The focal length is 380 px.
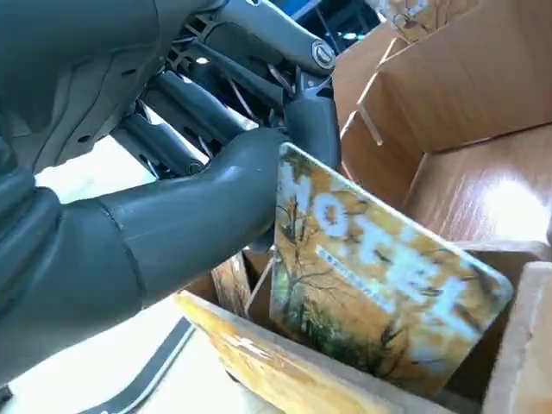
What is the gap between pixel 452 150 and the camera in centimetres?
16.6

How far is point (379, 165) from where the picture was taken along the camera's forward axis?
161 mm

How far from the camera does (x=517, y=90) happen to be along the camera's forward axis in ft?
0.440

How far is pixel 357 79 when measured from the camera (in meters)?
0.209

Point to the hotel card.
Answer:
[371, 276]

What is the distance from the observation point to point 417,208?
16.0 centimetres

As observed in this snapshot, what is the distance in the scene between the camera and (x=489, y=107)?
14.4 centimetres

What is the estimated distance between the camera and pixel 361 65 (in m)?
0.205
